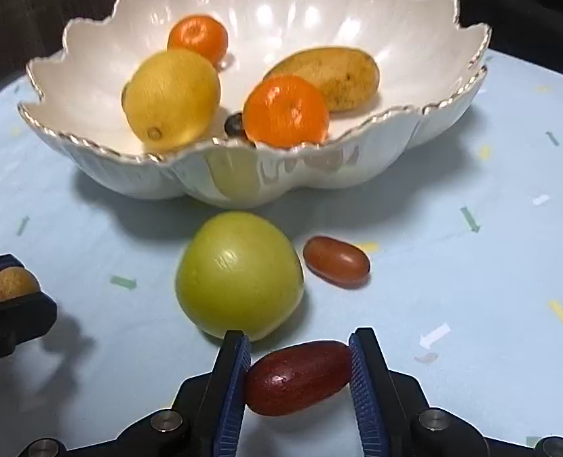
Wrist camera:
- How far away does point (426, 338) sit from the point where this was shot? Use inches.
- About 6.2 in
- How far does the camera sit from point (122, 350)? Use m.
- About 0.163 m
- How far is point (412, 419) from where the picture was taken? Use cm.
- About 7.4 cm
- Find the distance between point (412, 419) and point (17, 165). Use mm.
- About 295 mm
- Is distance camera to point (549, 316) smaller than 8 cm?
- No
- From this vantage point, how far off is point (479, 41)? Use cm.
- About 19.9 cm
